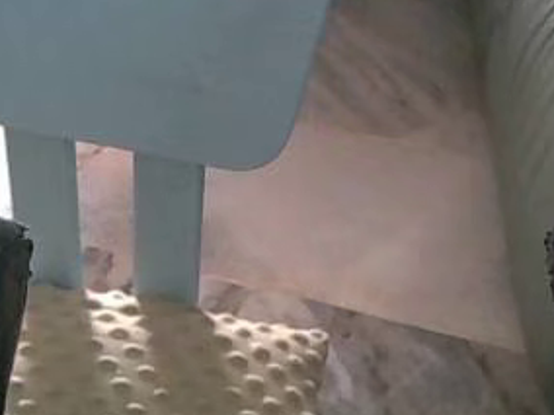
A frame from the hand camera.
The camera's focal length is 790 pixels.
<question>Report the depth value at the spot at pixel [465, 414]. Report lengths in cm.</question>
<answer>approximately 91.9 centimetres</answer>
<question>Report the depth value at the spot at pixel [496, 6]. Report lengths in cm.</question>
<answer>approximately 93.8 centimetres</answer>
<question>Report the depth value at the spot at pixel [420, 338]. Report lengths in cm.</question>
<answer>approximately 97.7 centimetres</answer>
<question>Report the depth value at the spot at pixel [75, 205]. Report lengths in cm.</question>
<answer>approximately 56.4 centimetres</answer>
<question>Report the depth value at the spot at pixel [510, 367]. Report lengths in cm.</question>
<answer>approximately 95.7 centimetres</answer>
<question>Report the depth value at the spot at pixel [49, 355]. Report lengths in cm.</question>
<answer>approximately 53.6 centimetres</answer>
